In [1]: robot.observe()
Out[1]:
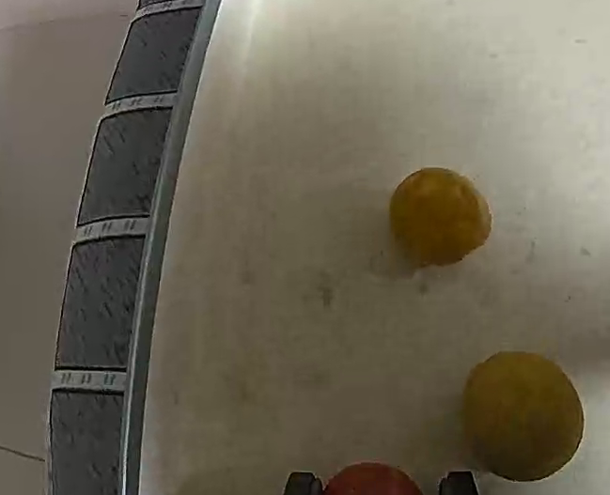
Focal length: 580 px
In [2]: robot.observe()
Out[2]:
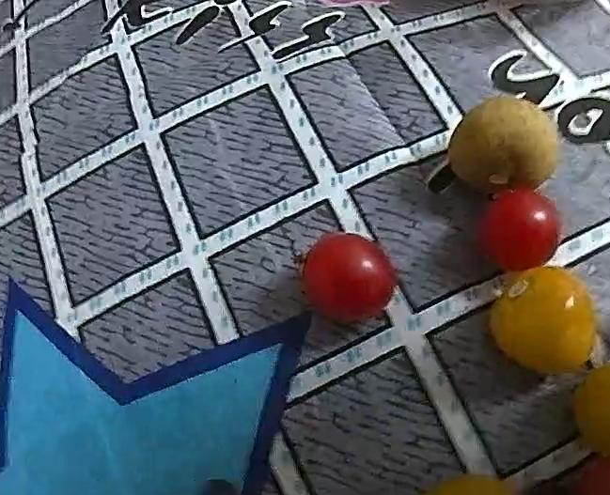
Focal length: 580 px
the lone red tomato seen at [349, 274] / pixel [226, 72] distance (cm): 8
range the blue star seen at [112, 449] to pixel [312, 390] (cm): 5
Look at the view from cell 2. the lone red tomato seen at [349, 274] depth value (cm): 12
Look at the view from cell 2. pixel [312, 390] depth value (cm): 13
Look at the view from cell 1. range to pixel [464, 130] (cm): 15
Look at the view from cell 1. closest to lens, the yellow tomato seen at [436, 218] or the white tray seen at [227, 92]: yellow tomato
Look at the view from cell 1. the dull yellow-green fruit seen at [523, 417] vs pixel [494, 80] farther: pixel [494, 80]
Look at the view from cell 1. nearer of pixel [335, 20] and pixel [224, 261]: pixel [224, 261]
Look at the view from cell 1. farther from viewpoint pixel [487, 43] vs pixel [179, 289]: pixel [487, 43]
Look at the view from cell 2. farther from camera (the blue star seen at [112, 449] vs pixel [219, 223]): pixel [219, 223]
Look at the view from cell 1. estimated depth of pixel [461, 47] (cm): 16
